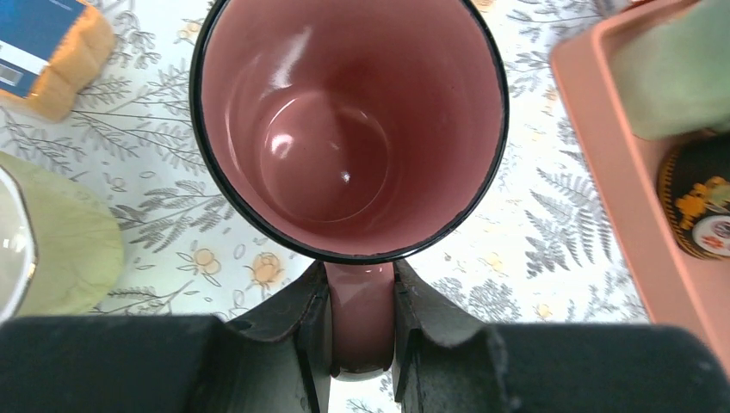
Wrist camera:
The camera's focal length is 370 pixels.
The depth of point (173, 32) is 239 millimetres.
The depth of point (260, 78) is 123 millimetres.
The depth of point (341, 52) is 132 millimetres.
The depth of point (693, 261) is 309 millimetres.
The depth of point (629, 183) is 287 millimetres.
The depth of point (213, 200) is 235 millimetres.
